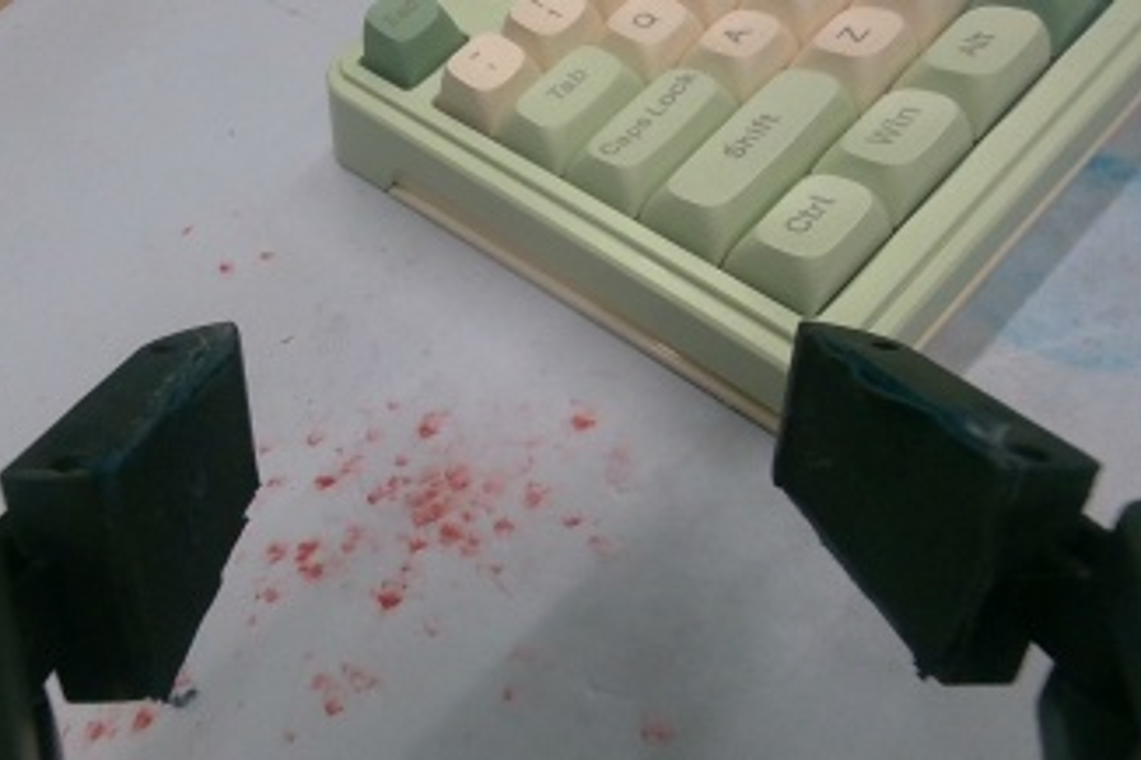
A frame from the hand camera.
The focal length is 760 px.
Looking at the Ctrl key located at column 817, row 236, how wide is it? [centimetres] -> To fit around the Ctrl key located at column 817, row 236, the fingers should spread 2.3 centimetres.
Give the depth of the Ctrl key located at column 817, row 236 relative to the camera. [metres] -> From the viewpoint of this photo, the Ctrl key located at column 817, row 236 is 0.122 metres away.
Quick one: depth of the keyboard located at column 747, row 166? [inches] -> The distance from the camera to the keyboard located at column 747, row 166 is 5.2 inches.
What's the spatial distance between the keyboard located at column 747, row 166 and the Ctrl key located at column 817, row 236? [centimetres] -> A string stretched from the keyboard located at column 747, row 166 to the Ctrl key located at column 817, row 236 would measure 1.9 centimetres.
